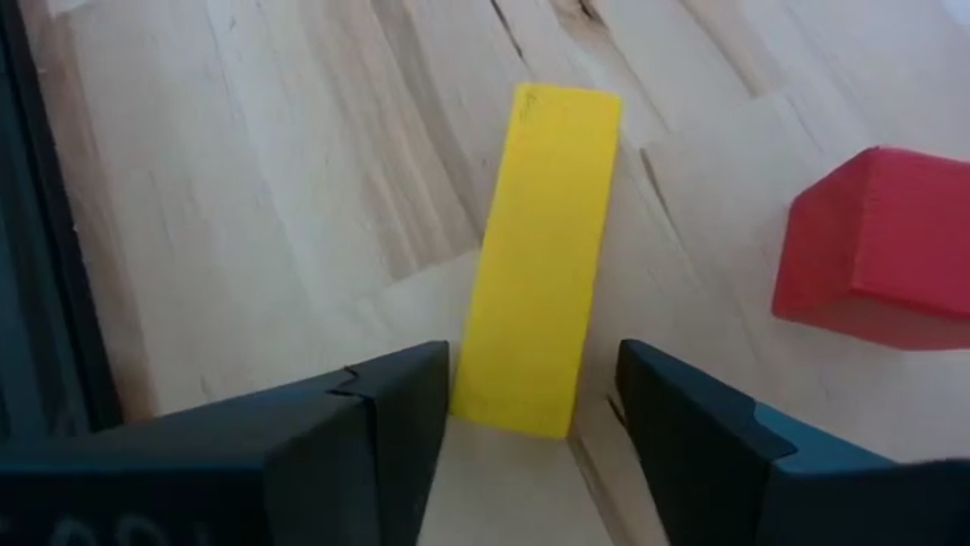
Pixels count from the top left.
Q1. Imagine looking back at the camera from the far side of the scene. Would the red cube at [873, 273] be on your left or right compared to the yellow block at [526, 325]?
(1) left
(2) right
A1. 1

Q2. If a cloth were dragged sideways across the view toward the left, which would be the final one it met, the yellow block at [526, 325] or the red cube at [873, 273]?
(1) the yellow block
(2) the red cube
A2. 1

